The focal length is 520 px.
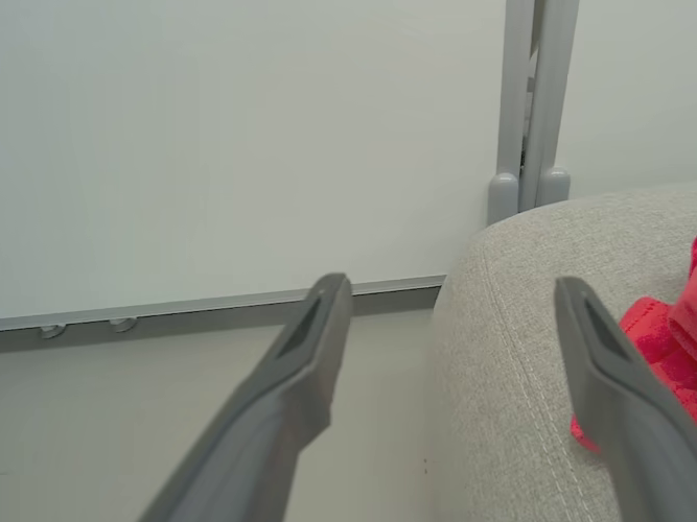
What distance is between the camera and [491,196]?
1.964ft

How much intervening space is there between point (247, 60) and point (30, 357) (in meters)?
0.52

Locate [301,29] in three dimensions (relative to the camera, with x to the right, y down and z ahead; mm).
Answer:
(-45, -228, 507)

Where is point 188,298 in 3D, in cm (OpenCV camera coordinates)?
(-20.2, 4.7, 70.2)

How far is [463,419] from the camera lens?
0.942 ft

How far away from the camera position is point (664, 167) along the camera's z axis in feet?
1.91

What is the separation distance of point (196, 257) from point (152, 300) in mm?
95

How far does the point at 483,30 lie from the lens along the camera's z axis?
0.50 m

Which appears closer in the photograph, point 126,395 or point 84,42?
point 84,42

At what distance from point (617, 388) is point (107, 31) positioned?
56.7 cm

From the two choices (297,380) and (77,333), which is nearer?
(297,380)

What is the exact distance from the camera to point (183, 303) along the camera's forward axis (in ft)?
2.32

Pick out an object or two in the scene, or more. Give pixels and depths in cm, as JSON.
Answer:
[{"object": "grey post", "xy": [561, 41], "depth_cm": 50.5}, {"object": "seat", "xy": [538, 501], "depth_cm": 21.3}]

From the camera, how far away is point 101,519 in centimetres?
54.7

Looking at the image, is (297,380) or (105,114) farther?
(105,114)

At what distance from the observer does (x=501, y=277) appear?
31.2cm

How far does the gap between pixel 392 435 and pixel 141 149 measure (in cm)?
41.1

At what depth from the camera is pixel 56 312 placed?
0.72m
